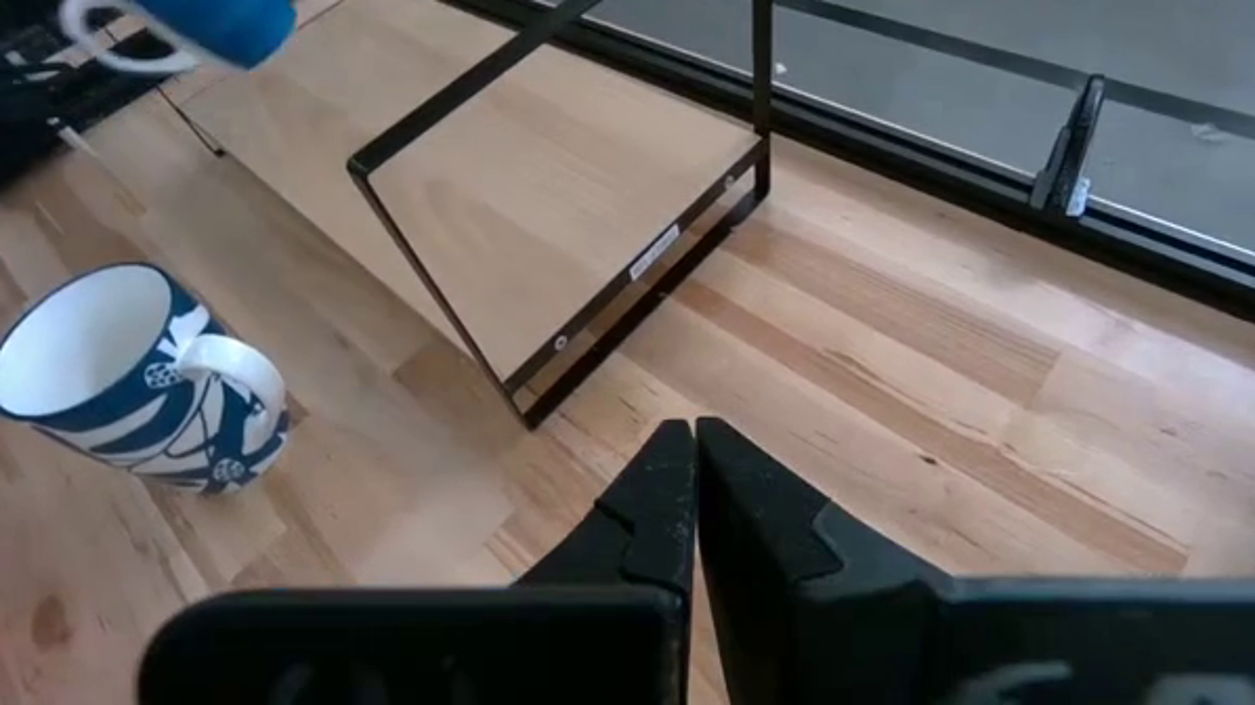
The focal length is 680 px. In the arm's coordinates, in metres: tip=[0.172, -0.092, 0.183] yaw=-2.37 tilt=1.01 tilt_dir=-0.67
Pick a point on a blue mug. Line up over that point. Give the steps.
Blue mug: at (105, 401)
Going straight down, the gripper lands at: (762, 673)
Offset right in the image ≈ -0.249 m
Offset up in the image ≈ 0.090 m
Image right, in the arm's axes = (cos(yaw), sin(yaw)) = (cos(-2.37), sin(-2.37)) = (-0.717, -0.697)
Image up, in the arm's axes = (-sin(yaw), cos(yaw)) = (0.697, -0.717)
Move = offset right × image right + offset up × image up = -0.249 × (-0.717, -0.697) + 0.090 × (0.697, -0.717) = (0.241, 0.109) m
Target = tip + move = (0.172, -0.092) + (0.241, 0.109) = (0.413, 0.017) m
Distance to move = √(0.241² + 0.109²) = 0.265 m
Already lined up (within 0.02 m)? 0.265 ≥ 0.02, so no
